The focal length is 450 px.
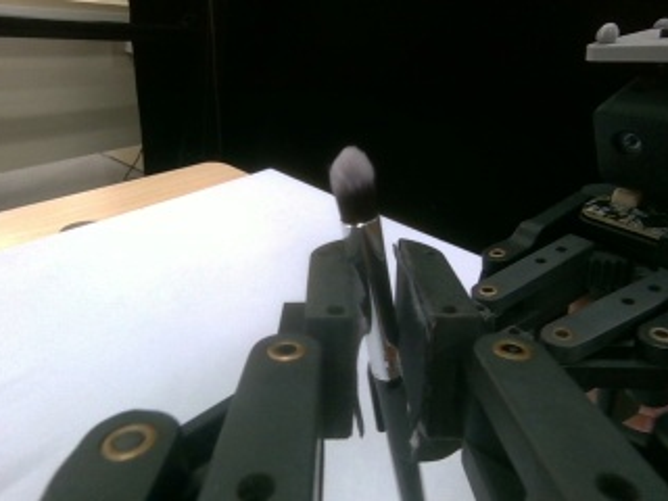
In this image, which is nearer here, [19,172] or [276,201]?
[276,201]

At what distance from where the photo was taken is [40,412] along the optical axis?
242mm

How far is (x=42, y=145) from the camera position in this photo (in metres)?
1.451

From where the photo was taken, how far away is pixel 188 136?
140.2 centimetres

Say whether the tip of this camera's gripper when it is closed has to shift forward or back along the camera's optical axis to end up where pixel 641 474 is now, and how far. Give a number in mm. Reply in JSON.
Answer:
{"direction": "back", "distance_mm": 69}

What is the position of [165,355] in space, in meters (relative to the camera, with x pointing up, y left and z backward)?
(-0.069, 0.109, -0.293)

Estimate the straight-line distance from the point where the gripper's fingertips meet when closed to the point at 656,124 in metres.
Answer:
0.100

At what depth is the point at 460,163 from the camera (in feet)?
3.359

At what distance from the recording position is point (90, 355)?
28.2 centimetres

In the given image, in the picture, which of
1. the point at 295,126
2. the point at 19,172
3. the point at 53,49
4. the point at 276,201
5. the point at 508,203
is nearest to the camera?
the point at 276,201

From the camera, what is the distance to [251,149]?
55.46 inches

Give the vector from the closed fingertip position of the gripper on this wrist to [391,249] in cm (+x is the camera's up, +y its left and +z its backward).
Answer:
(0.8, -4.9, -34.8)

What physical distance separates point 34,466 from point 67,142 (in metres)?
1.578

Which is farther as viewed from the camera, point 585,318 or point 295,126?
point 295,126

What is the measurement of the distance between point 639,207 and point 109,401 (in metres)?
0.273

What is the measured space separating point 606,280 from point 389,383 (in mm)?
92

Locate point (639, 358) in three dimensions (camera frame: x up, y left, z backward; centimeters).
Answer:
(-2.6, -7.5, -11.0)

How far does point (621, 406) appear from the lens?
0.114 metres

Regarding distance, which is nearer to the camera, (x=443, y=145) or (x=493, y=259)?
(x=493, y=259)

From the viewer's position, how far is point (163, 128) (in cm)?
133.5

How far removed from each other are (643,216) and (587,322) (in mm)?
57

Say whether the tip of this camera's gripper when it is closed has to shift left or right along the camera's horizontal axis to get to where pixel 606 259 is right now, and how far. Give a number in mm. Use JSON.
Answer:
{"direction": "right", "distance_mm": 81}

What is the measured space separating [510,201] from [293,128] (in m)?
0.622

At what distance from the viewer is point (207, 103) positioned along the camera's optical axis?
138.9 cm

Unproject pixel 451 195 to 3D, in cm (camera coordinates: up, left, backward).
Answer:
(12.9, -27.6, -106.3)

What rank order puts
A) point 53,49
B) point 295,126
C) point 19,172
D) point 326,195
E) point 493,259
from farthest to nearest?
point 19,172
point 53,49
point 295,126
point 326,195
point 493,259

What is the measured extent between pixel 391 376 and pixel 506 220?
983mm
